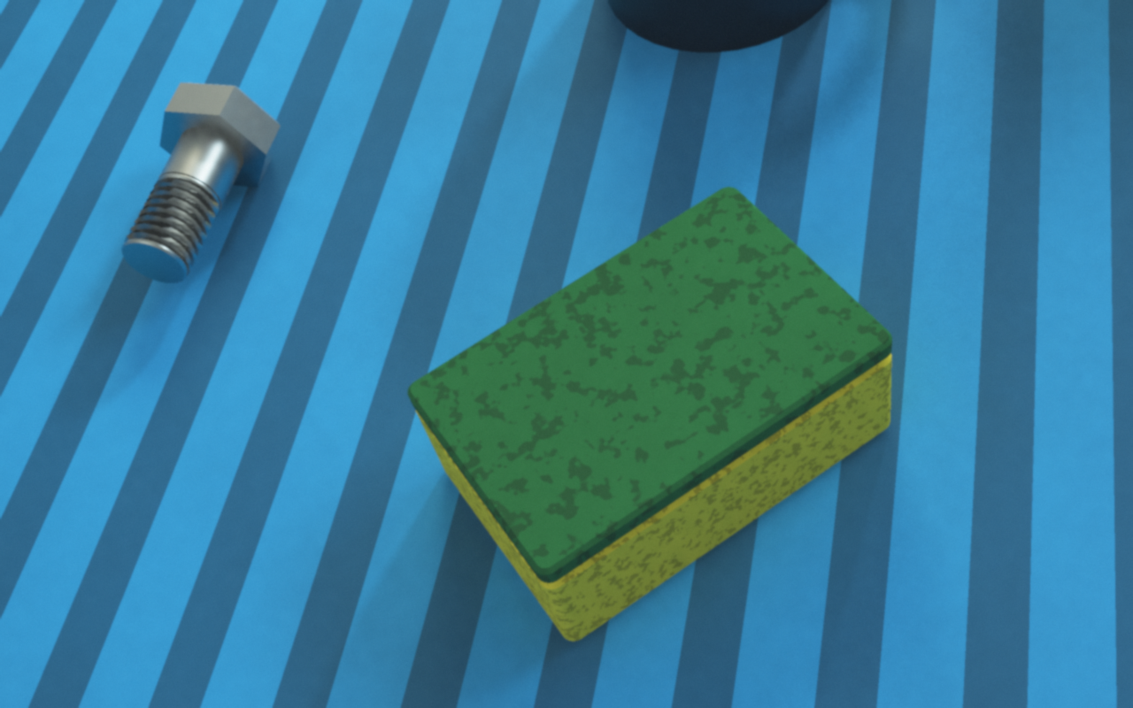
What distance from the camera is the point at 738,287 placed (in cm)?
32.6

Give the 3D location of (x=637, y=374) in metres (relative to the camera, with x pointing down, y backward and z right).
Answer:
(0.005, -0.317, 0.016)

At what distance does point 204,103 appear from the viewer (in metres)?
0.41

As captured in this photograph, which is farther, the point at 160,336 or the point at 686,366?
the point at 160,336

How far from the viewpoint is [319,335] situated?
1.275 feet

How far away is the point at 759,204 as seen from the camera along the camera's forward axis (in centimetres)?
38.8

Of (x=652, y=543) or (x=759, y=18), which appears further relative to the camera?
(x=759, y=18)

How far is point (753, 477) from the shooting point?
316 mm

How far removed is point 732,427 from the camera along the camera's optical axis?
0.30 m

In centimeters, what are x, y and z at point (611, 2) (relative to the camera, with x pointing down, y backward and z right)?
(-11.0, -43.9, 1.4)

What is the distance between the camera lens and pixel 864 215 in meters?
0.38

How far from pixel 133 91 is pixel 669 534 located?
25.7cm

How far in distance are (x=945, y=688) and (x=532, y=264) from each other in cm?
15.9

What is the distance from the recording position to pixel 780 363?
12.28 inches

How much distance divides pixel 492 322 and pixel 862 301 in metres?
0.10

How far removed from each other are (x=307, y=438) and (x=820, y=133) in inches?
6.56

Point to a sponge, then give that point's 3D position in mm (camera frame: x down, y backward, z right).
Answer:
(656, 407), at (12, -311, 20)

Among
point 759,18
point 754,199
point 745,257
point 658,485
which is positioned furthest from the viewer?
point 759,18
